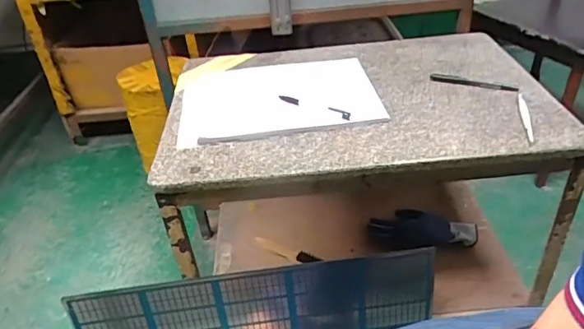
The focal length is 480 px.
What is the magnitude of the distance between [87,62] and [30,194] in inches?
17.72

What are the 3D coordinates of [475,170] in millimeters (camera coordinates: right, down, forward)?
(257, 9, 663)

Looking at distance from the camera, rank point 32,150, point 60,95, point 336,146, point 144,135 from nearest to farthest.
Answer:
1. point 336,146
2. point 144,135
3. point 60,95
4. point 32,150

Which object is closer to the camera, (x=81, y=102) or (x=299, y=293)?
(x=299, y=293)

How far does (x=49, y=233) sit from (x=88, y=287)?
26.1 centimetres

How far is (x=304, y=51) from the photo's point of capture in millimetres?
955

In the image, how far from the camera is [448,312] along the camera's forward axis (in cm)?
88.7

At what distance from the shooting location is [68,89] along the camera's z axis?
1.57 m

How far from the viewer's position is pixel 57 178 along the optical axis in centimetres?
154.7

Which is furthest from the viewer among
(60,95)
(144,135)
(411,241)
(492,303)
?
(60,95)

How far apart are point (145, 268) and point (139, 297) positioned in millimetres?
486

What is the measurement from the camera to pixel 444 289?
0.92 metres

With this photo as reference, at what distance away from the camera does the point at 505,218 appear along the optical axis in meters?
1.31

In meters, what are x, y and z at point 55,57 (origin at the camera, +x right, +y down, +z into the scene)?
(-0.744, -0.335, 1.494)

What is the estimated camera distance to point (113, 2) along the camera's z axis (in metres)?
1.37

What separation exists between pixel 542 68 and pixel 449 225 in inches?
47.12

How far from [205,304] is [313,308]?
18.5 cm

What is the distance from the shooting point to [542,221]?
51.29 inches

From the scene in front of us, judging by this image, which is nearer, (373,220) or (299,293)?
(299,293)

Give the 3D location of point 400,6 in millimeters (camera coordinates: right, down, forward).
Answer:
(225, -329, 987)

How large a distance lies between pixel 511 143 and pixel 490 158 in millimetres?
42

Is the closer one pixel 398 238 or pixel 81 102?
pixel 398 238

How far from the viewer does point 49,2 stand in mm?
1364
